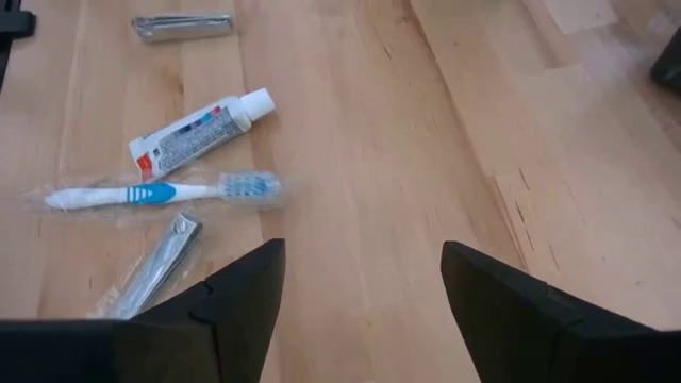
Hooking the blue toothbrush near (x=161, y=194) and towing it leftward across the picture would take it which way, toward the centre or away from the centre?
away from the centre
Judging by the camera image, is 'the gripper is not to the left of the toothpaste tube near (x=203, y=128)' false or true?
true
